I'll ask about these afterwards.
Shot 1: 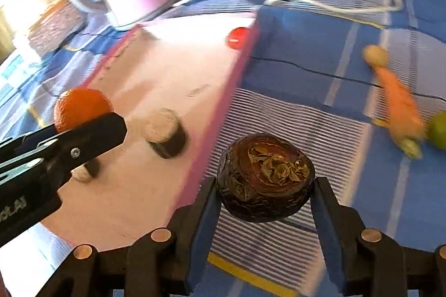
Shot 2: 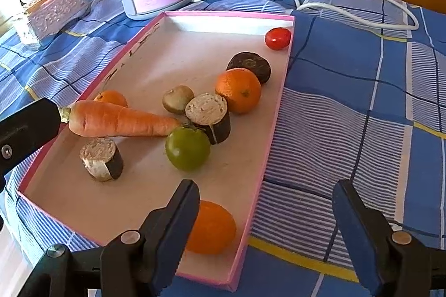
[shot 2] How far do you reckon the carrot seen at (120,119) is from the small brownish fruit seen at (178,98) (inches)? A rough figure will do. Around 2 inches
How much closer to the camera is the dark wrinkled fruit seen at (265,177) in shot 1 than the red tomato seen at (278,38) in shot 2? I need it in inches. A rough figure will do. 8 inches
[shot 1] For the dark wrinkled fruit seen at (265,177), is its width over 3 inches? No
